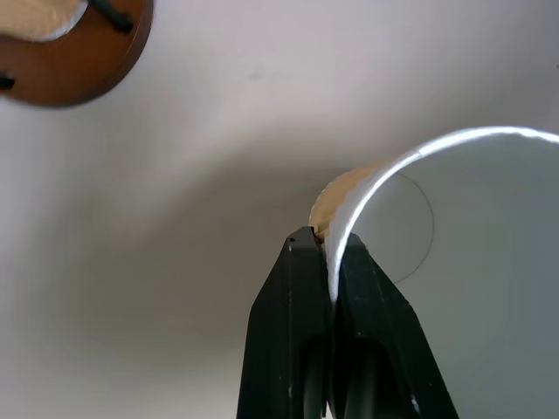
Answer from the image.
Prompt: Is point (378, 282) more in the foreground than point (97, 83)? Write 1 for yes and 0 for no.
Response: 1

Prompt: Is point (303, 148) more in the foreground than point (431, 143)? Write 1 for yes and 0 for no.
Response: 0

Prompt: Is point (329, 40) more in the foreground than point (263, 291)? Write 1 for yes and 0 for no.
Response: 0

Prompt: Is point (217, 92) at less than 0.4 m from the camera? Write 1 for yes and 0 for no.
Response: 1

